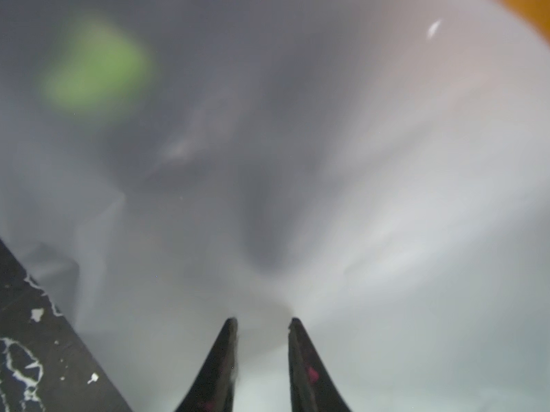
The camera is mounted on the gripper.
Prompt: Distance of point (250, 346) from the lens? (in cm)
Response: 14.2

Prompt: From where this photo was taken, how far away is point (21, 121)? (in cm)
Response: 9.5

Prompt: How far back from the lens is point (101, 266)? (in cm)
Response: 11.2

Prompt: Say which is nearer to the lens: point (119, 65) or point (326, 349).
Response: point (119, 65)

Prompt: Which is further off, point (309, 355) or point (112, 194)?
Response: point (112, 194)

